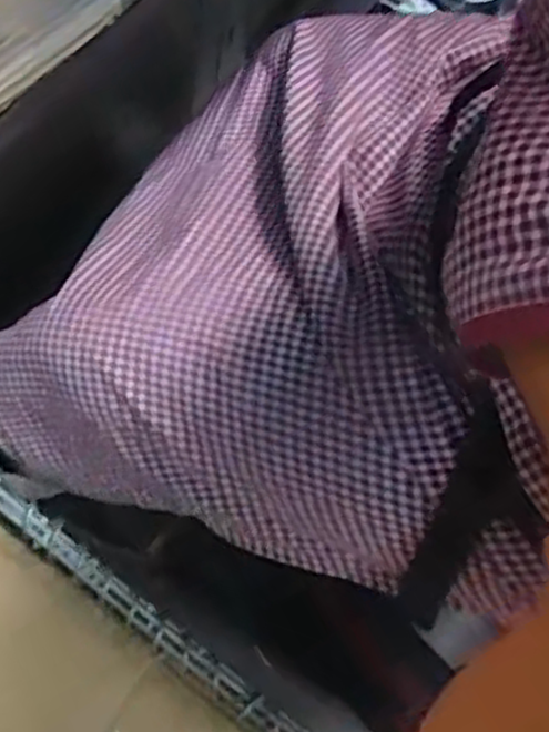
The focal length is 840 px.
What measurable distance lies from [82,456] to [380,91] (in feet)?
1.15

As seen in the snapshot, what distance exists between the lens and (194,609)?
1.07 metres

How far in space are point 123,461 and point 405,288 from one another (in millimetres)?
248

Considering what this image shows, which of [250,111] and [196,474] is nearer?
[196,474]

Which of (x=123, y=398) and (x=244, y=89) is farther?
(x=244, y=89)

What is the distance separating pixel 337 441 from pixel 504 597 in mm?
120

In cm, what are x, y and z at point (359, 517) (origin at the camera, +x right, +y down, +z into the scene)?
(4.8, 8.6, 51.0)

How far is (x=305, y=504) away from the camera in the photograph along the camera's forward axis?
0.53 m

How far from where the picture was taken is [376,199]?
1.859 feet

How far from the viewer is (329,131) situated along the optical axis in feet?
1.96

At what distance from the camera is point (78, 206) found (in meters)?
0.91

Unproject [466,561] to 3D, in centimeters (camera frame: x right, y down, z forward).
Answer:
(10.1, 10.3, 48.0)

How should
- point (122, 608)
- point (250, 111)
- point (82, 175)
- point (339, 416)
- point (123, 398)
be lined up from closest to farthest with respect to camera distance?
point (339, 416) < point (123, 398) < point (122, 608) < point (250, 111) < point (82, 175)

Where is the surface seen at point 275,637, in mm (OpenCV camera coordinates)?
(-3, 332, 1087)

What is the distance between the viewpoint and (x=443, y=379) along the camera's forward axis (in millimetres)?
477

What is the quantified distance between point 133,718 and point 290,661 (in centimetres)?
44.2

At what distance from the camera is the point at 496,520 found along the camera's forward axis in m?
0.46

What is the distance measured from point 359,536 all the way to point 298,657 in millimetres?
616

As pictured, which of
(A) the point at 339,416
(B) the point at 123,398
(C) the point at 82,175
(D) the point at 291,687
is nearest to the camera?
(A) the point at 339,416

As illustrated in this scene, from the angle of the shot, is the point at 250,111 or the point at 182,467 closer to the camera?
the point at 182,467

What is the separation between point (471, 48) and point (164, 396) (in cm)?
32.6

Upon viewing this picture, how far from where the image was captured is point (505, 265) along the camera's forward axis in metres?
0.30

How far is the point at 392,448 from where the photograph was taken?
1.596 ft
